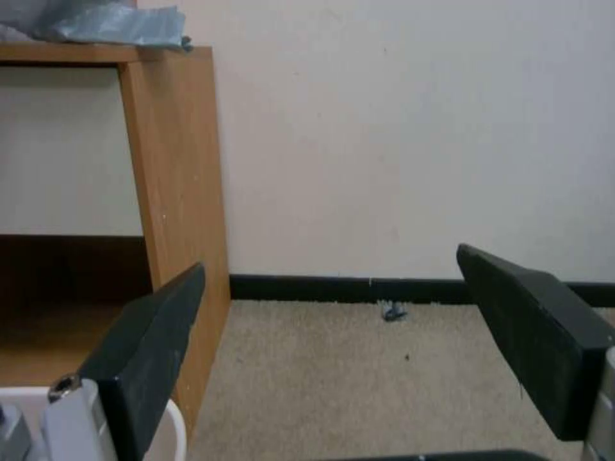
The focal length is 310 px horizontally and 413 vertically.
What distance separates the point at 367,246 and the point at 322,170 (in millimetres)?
181

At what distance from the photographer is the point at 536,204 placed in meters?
0.71

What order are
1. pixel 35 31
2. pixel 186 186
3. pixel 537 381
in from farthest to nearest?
pixel 186 186 → pixel 35 31 → pixel 537 381

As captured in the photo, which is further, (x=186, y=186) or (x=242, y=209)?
(x=242, y=209)

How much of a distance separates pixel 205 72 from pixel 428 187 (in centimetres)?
50.1

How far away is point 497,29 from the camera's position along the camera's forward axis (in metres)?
0.60

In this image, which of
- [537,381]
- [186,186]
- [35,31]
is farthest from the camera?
[186,186]

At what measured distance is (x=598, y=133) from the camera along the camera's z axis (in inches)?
25.97

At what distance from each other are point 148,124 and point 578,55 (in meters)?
0.78

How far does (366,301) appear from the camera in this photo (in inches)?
31.61

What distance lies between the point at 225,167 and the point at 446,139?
1.579ft

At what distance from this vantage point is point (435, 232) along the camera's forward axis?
0.74m

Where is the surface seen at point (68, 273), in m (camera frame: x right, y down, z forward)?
(-0.556, 0.072, 0.716)

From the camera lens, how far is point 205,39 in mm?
609

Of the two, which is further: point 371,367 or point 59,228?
point 371,367

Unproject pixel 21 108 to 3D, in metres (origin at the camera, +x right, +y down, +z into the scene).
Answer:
(-0.317, -0.103, 0.341)

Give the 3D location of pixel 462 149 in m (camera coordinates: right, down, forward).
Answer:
(0.333, -0.135, 0.676)

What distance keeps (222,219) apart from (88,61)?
414 millimetres

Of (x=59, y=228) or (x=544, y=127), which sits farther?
(x=544, y=127)

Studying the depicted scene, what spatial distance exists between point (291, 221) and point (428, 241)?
0.33 m

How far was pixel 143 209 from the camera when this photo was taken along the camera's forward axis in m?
0.39

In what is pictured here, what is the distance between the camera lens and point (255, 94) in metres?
0.64

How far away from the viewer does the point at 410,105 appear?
646 mm
